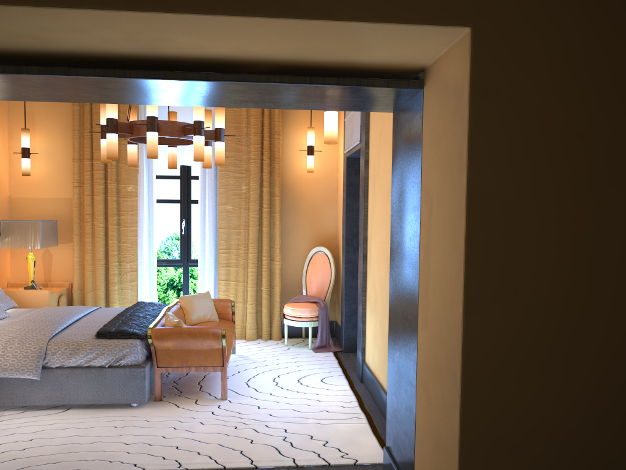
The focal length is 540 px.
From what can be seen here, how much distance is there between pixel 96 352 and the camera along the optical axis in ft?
13.7

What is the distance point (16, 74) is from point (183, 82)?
0.69 m

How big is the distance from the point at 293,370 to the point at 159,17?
3.99 m

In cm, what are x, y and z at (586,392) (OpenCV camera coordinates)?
(103, 55, 204)

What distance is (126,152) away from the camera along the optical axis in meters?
6.31

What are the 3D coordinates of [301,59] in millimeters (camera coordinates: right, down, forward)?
(-49, -807, 2344)

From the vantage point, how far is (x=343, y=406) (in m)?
4.33

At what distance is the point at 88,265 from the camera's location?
629 cm

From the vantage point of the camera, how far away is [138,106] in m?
6.33

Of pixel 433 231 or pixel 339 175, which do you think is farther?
pixel 339 175

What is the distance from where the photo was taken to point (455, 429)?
2.04m

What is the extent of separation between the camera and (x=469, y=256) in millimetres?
1967

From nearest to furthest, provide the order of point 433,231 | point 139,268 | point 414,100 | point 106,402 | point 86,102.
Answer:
point 433,231
point 414,100
point 86,102
point 106,402
point 139,268

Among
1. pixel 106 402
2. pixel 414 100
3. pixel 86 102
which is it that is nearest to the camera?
pixel 414 100

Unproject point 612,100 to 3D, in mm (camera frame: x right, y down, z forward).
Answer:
(1097, -535, 1983)

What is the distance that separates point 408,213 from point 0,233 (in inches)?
185

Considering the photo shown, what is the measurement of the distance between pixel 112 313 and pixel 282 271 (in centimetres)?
218

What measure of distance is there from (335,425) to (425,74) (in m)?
2.57

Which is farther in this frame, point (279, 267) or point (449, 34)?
point (279, 267)

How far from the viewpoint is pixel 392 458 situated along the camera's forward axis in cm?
300

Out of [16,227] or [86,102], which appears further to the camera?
[16,227]

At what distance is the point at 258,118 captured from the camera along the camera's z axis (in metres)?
6.37

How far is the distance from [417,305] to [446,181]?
25.8 inches
